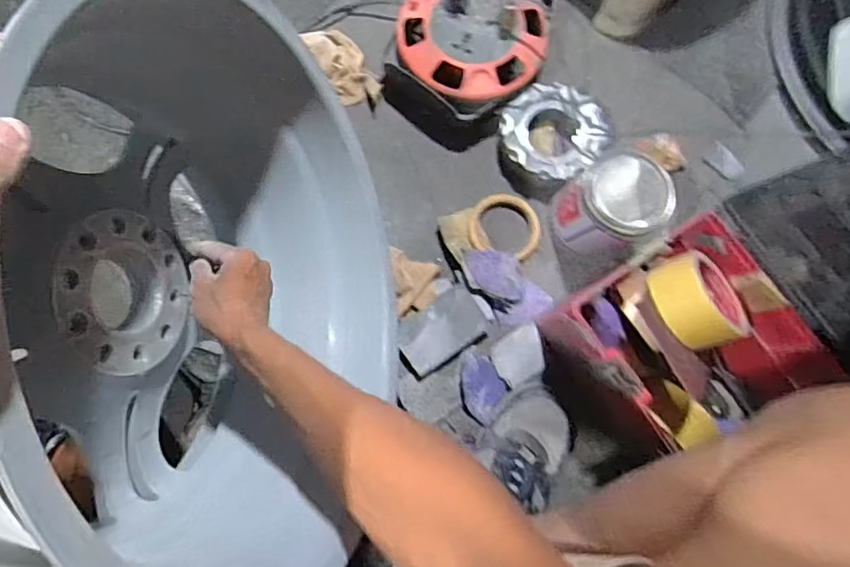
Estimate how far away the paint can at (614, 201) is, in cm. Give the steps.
Opposite edges: (552, 201), (676, 201)
True span ≈ 14.9 cm
Span in pixels = 676 − 552 = 124 px
Focal length ≈ 520 px
Distance from the camera = focal length × true span ÷ span in pixels = 520 × 14.9 ÷ 124 = 62.5 cm
